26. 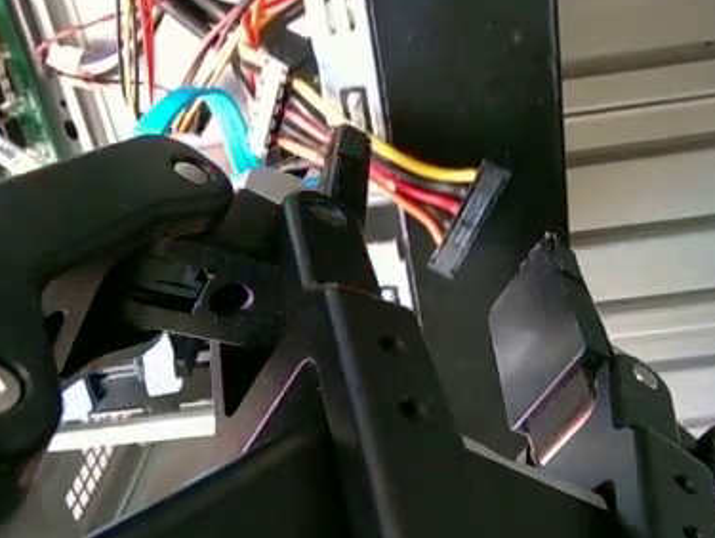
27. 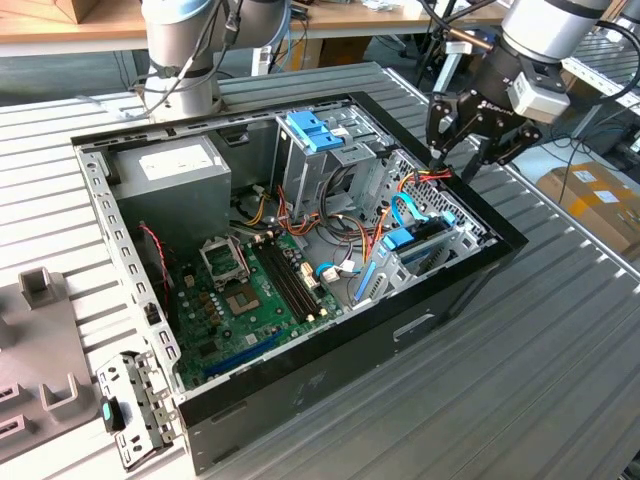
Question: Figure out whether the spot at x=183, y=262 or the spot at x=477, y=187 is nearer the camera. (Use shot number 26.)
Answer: spot at x=183, y=262

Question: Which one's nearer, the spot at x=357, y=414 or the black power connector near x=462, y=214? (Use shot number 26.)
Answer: spot at x=357, y=414

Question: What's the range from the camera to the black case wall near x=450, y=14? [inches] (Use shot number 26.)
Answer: 5.6

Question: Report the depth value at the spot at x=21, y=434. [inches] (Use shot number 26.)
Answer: 2.6

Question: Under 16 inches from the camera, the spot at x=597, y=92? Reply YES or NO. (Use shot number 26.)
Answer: YES.

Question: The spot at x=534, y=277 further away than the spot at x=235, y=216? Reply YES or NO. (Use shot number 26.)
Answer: YES.

